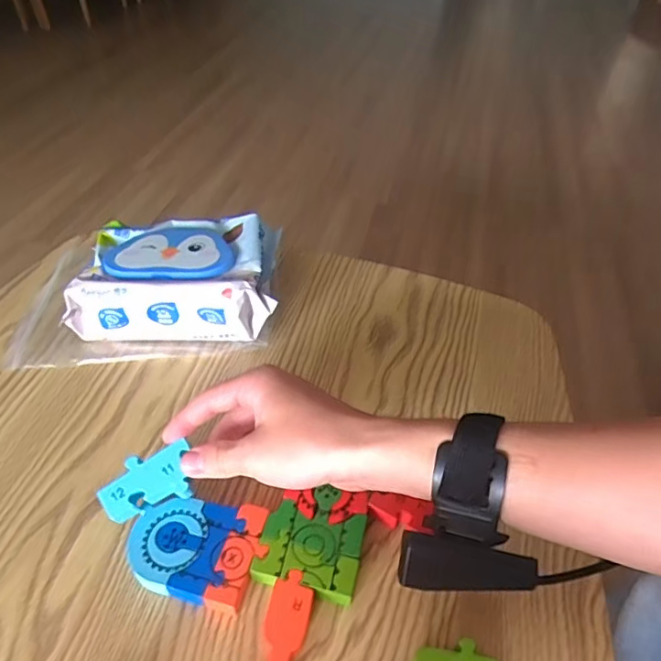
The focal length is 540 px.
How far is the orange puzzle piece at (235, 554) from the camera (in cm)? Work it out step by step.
Endpoints: (263, 507), (217, 612)
Actual span ≈ 7.3 cm
Span in the image = √((263 - 217)² + (612 - 507)²) = 115 px
Distance from the camera = focal length · actual span / span in the image = 540 · 7.3 / 115 = 34.3 cm
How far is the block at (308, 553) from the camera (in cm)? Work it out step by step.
Endpoints: (329, 487), (302, 584)
Actual span ≈ 6.4 cm
Span in the image = √((329 - 302)² + (584 - 487)²) = 101 px
Distance from the camera = focal length · actual span / span in the image = 540 · 6.4 / 101 = 34.2 cm
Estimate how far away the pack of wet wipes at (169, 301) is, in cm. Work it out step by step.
Endpoints: (64, 301), (277, 301)
Actual span ≈ 19.6 cm
Span in the image = 277 - 64 = 213 px
Distance from the camera = focal length · actual span / span in the image = 540 · 19.6 / 213 = 49.7 cm
